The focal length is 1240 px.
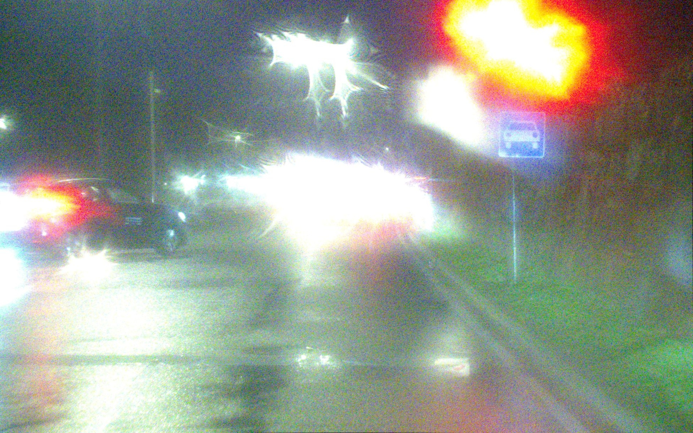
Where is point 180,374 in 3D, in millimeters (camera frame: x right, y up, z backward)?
(-1275, -1252, -9634)

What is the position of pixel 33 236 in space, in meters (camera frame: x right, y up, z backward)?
(-5.66, -0.43, -22.47)

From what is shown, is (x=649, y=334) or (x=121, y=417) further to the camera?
(x=649, y=334)

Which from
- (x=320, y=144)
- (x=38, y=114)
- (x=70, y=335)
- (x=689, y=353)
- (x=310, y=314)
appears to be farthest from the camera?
(x=320, y=144)

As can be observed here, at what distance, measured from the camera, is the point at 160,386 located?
365 inches

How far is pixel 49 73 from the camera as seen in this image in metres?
25.8

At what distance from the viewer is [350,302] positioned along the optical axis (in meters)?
15.9

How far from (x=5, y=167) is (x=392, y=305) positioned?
13071 millimetres

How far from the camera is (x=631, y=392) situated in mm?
8463

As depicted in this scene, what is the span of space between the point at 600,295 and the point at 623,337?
2.47m

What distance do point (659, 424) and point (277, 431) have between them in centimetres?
232

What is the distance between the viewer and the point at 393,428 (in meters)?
7.85

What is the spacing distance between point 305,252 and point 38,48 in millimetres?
52014

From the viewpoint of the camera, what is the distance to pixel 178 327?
13099 mm

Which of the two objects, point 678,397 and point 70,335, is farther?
point 70,335

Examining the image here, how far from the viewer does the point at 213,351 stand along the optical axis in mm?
11080

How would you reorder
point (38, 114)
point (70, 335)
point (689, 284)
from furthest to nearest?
point (38, 114) → point (70, 335) → point (689, 284)

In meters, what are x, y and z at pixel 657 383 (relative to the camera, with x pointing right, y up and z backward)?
(2.15, -1.17, -8.47)

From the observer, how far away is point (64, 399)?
28.0ft

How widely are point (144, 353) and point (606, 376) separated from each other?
409cm

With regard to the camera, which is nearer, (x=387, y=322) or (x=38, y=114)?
(x=387, y=322)

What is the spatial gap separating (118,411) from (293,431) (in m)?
1.31

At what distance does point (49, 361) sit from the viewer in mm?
10403
